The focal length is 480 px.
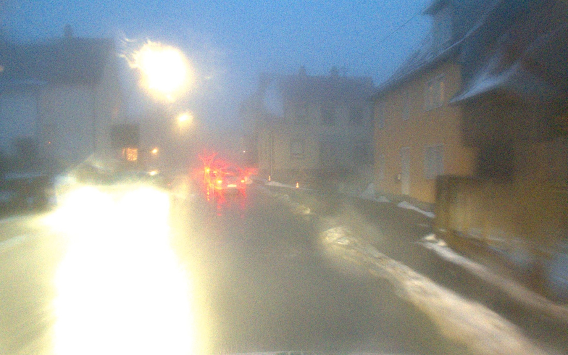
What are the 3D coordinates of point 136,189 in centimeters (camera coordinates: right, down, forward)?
(-382, 34, 1196)

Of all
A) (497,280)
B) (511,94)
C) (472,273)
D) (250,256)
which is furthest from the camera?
(250,256)

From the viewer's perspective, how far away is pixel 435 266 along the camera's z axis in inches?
328

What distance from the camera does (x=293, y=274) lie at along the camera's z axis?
7.46m

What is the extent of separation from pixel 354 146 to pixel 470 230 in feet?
103

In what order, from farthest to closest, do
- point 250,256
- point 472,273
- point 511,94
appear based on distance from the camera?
point 250,256
point 472,273
point 511,94

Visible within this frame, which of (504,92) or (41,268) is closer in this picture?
(504,92)

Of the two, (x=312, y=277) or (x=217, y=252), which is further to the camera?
(x=217, y=252)

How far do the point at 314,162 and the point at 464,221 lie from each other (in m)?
30.3

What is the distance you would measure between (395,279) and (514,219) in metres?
2.12

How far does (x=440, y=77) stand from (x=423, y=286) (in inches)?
567

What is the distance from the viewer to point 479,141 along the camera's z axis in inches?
644

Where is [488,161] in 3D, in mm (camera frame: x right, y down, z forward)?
(6581, -421, 15754)

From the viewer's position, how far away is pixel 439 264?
8.55m

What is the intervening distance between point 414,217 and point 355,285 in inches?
474

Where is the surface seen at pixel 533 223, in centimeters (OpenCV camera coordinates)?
(350, 67, 684)

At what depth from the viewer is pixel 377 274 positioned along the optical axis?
753cm

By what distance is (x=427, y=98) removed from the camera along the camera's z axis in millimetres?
20838

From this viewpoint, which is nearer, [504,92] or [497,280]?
[504,92]

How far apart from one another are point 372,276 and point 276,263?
5.70ft

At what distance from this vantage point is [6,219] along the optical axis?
12.7 m

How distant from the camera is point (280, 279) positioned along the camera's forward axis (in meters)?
7.09

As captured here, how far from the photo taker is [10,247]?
9.32m
